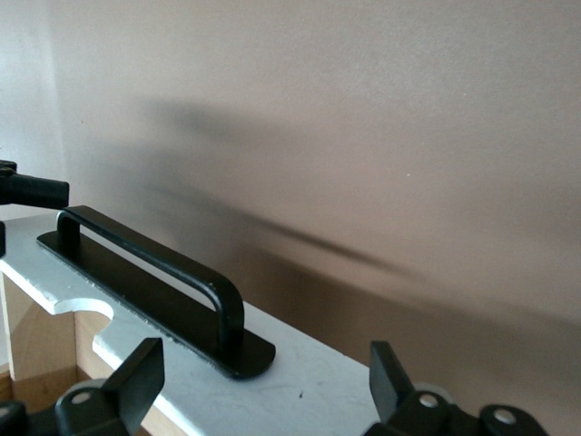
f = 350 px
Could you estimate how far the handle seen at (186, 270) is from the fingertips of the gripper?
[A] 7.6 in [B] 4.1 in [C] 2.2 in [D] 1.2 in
[C]
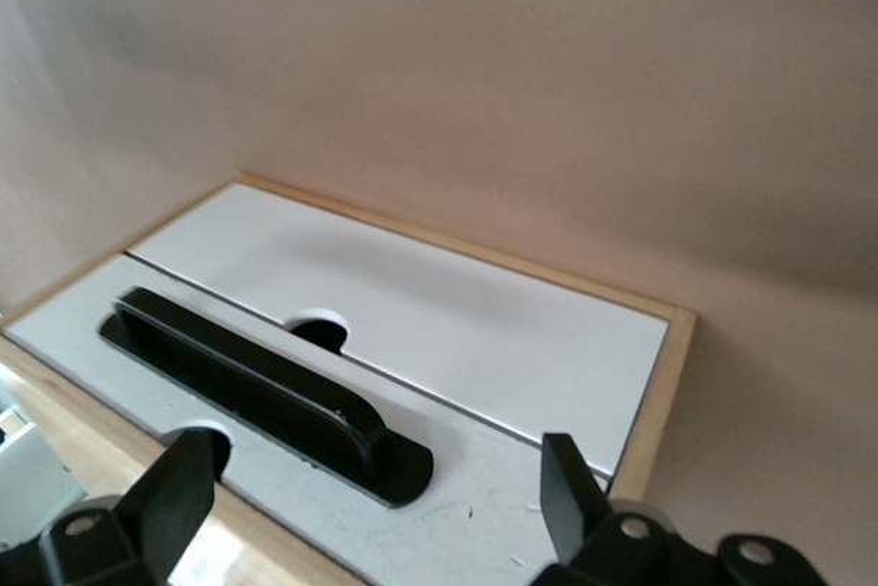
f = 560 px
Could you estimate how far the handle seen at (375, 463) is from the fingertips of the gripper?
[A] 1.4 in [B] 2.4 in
[B]
